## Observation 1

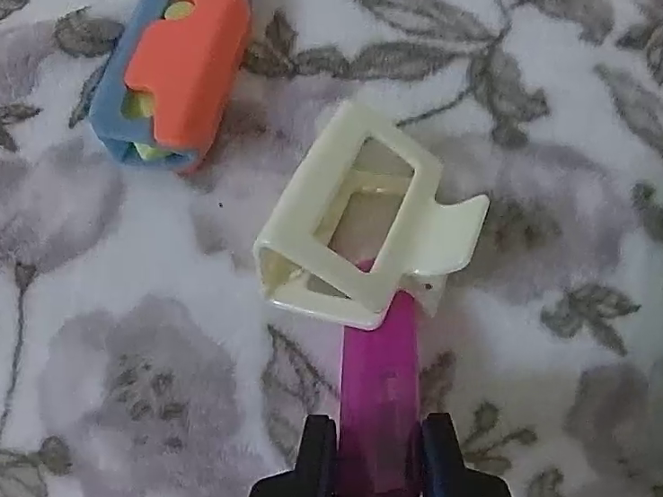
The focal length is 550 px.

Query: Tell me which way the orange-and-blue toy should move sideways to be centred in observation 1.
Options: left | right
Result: right
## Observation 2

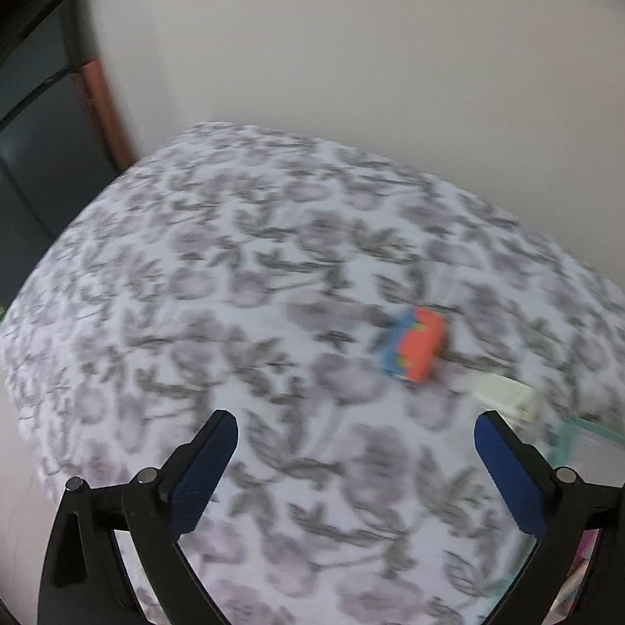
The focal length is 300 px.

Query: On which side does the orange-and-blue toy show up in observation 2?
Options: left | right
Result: right
